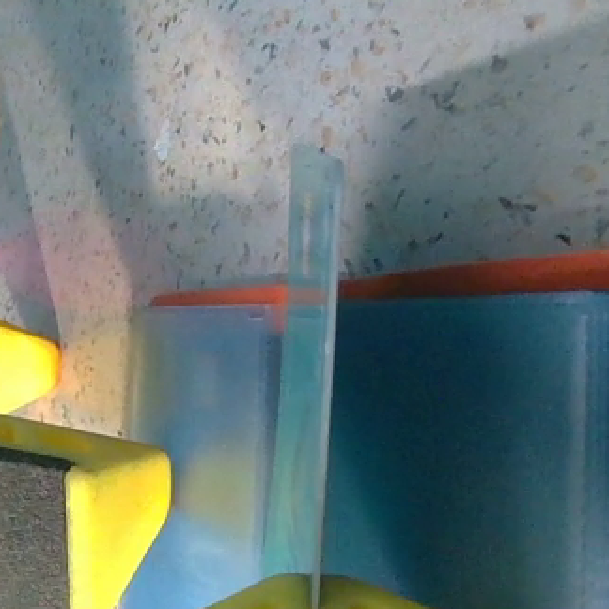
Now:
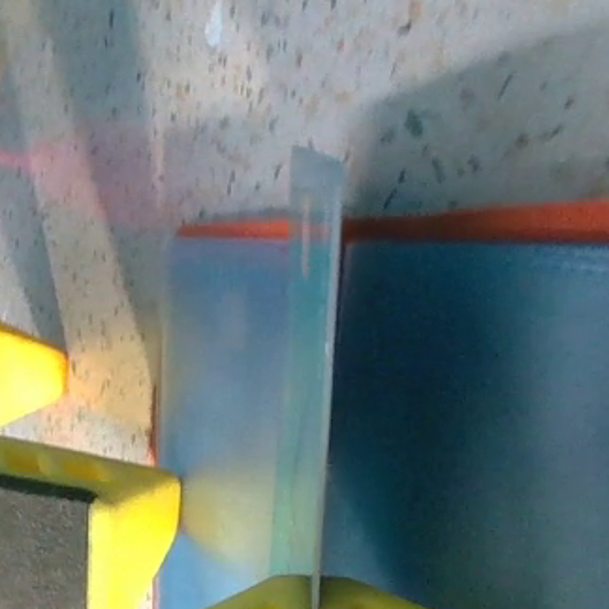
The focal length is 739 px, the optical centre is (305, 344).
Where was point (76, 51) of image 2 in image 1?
[39, 159]
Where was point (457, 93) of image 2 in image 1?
[362, 205]
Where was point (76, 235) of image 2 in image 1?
[38, 326]
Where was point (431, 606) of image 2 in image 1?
on the gripper
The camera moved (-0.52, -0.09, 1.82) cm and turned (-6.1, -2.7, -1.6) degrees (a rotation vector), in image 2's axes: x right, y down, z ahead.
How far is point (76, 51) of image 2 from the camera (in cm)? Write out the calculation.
In image 1: (39, 159)
Lens distortion: small
Corrected for the turn = (39, 159) rotated by (6.1, 2.7, 1.6) degrees = (76, 69)
Parallax in y = 69 − 51 = 18 px
Pixels from centre = 69 − 344 = -275 px
Depth = (focal length × move down − pixels from centre × move ahead) ÷ parallax = (739 × (-0.09) − (-275) × 1.82) ÷ 18 = (-66.51 − (-500.5)) ÷ 18 = 433.99 ÷ 18 = 24.1 cm
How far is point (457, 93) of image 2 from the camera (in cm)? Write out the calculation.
In image 1: (362, 205)
Lens distortion: small
Corrected for the turn = (362, 205) rotated by (6.1, 2.7, 1.6) degrees = (404, 123)
Parallax in x = 404 − 457 = -53 px
Pixels from centre = 404 − 305 = 99 px
Depth = (focal length × move right − pixels from centre × move ahead) ÷ parallax = (739 × (-0.52) − 99 × 1.82) ÷ (-53) = (-384.28 − 180.18) ÷ (-53) = -564.46 ÷ (-53) = 10.7 cm
